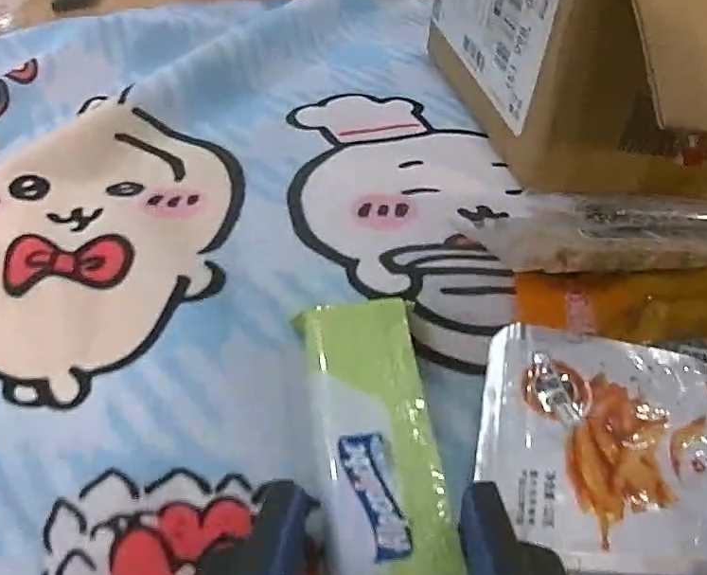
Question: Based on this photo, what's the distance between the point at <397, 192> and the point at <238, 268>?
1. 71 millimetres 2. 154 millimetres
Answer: 1

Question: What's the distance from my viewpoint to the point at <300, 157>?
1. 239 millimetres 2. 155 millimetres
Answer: 1

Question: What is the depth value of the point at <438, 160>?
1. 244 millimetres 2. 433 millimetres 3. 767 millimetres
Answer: 1

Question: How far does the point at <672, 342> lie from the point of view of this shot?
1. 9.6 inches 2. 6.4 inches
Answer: 2

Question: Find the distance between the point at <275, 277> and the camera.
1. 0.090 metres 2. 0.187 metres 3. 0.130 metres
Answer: 2

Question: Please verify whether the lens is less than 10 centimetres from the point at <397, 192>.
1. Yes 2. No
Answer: 2

